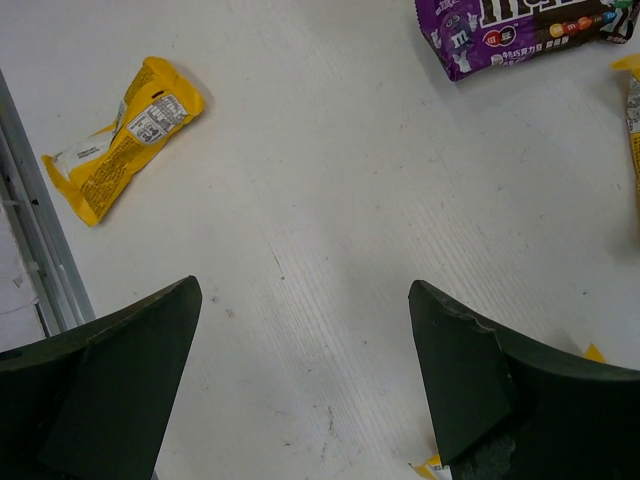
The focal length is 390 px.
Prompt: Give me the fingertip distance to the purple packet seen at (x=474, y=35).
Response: Looks like 19.6 centimeters.

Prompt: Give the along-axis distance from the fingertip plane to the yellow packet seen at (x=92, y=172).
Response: 14.5 centimeters or so.

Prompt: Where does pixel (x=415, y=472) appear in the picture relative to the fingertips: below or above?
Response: In the picture, pixel (x=415, y=472) is below the fingertips.

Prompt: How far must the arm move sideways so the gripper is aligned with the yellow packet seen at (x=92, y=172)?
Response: About 16.6 centimeters to the left, I think.

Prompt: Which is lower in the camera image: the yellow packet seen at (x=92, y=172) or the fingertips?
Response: The fingertips are lower in the camera image.

